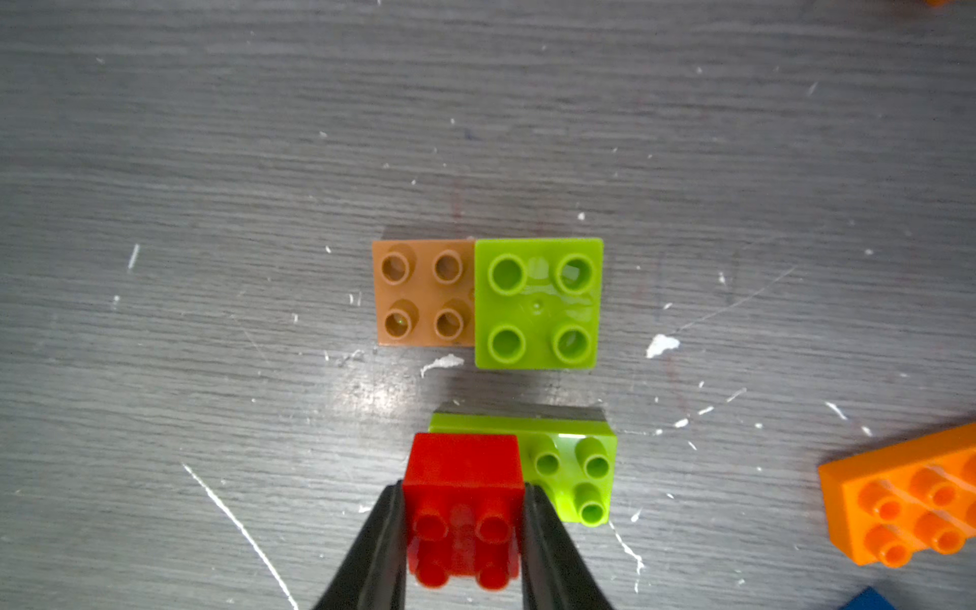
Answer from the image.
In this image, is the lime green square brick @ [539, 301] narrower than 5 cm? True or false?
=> true
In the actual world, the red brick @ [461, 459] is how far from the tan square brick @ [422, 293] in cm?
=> 4.6
